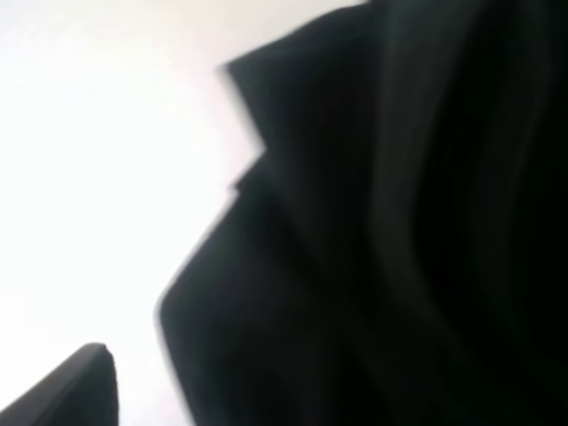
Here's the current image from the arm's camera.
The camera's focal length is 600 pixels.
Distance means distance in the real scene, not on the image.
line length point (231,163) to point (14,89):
83mm
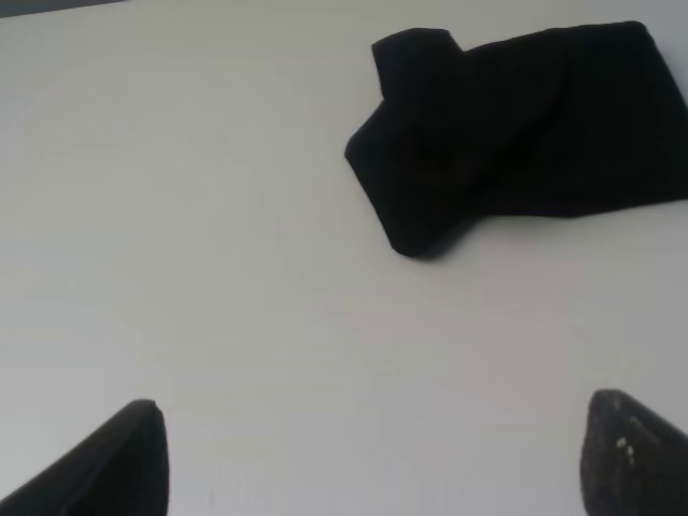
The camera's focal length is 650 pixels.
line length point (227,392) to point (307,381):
49mm
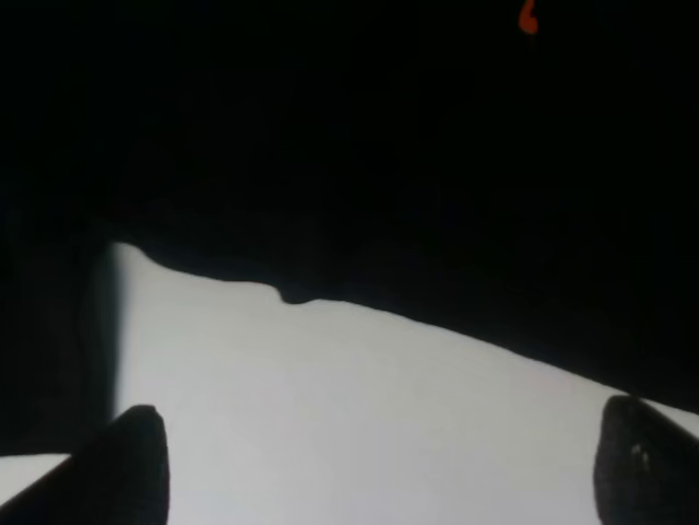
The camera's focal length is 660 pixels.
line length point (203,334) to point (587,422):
121mm
